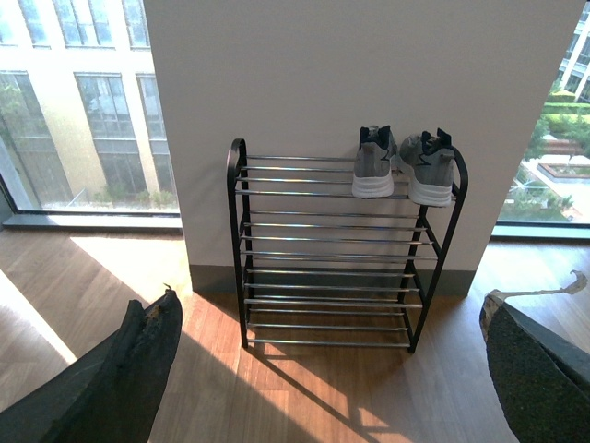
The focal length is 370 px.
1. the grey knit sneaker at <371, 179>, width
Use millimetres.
69mm
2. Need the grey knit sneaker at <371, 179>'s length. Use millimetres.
139mm
